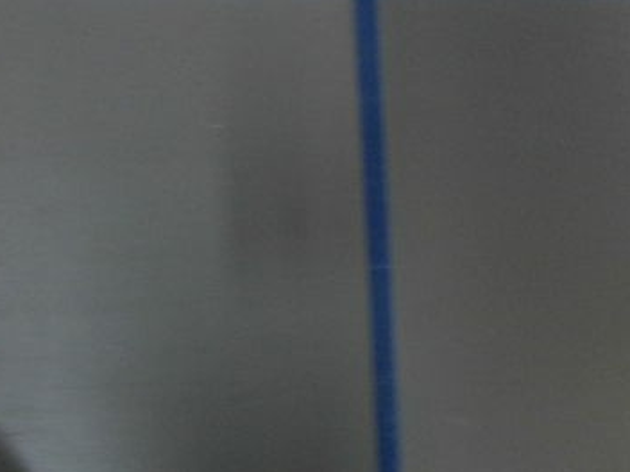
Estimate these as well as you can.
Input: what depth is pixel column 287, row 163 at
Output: Estimated at 13.4 inches.
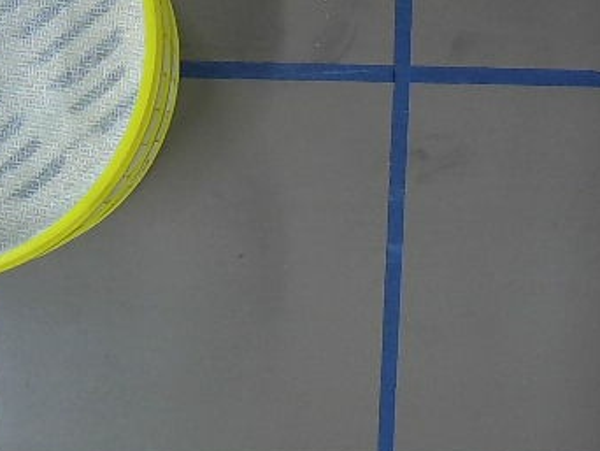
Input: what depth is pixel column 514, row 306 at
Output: Estimated at 19.5 inches.
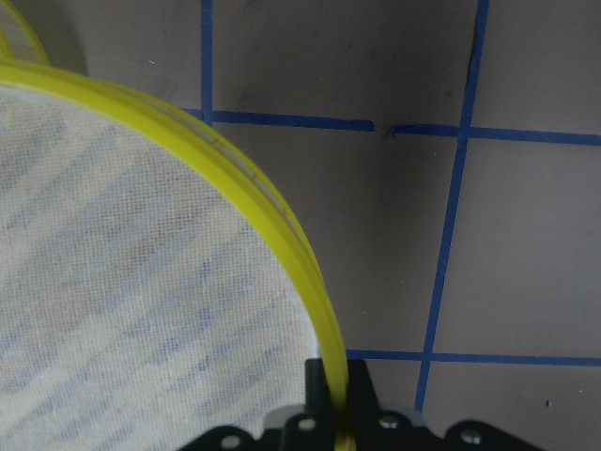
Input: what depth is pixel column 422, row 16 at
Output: Estimated at 14.7 inches.
